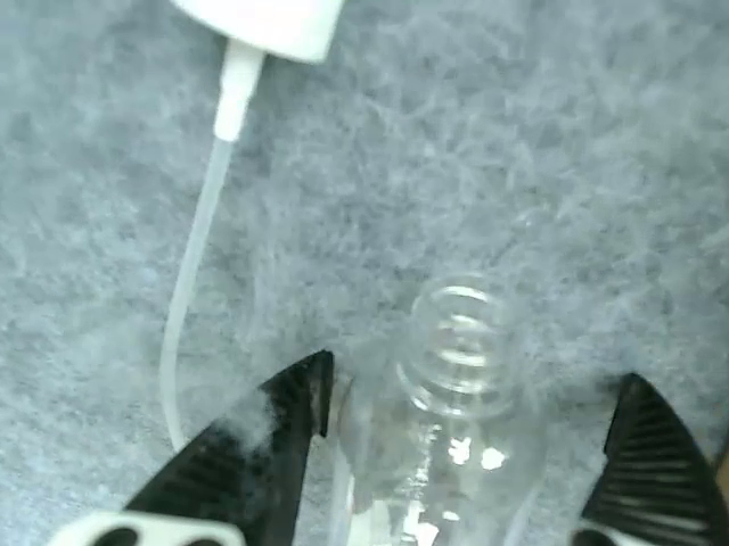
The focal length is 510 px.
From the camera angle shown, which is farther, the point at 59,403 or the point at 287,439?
the point at 59,403

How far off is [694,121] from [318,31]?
64 mm

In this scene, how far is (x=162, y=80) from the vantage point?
0.092 metres

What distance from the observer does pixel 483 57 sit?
0.085 metres

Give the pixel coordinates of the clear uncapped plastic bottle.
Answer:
[456,330]

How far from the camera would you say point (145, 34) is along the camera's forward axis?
8.9cm

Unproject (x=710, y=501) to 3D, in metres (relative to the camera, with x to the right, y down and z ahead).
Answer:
(0.052, 0.035, 0.080)

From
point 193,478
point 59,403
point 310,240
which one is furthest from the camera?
point 59,403

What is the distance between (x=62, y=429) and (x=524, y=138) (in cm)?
14.5

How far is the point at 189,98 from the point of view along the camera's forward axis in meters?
0.093

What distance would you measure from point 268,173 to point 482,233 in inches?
1.70

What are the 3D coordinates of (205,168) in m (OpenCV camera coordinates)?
(-0.033, -0.020, 0.100)

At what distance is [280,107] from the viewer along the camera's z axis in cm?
9.2

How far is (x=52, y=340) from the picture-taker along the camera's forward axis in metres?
0.129

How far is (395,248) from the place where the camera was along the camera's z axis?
4.11 inches

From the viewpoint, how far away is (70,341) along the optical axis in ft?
0.421

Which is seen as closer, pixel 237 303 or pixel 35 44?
pixel 35 44
